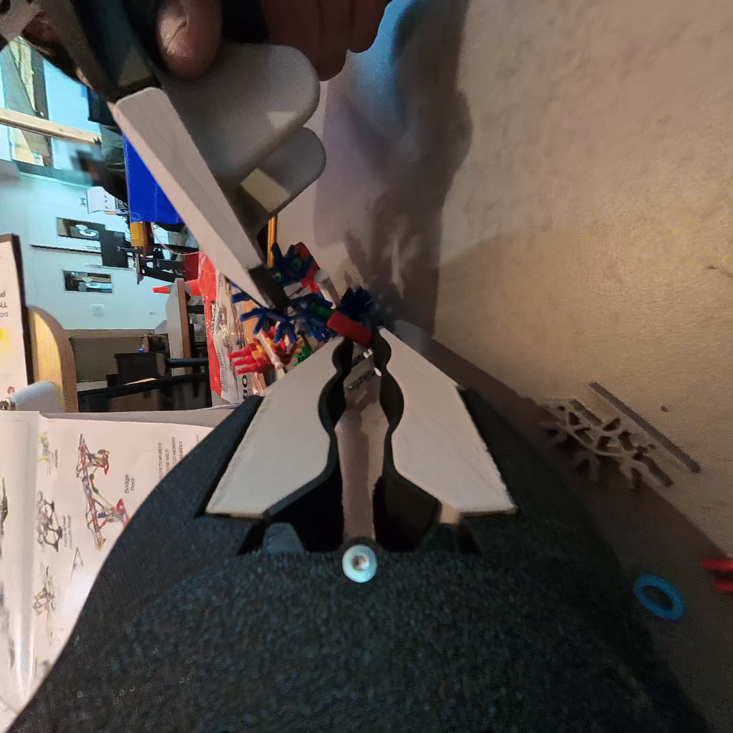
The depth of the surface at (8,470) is 19.1 centimetres.
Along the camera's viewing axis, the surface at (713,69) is 7.1 centimetres out.
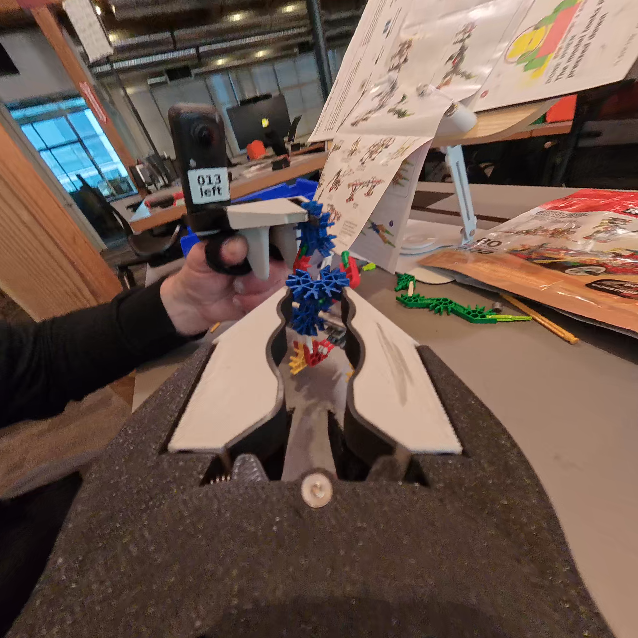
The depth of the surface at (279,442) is 7.8 centimetres.
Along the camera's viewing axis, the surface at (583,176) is 109.6 centimetres out.
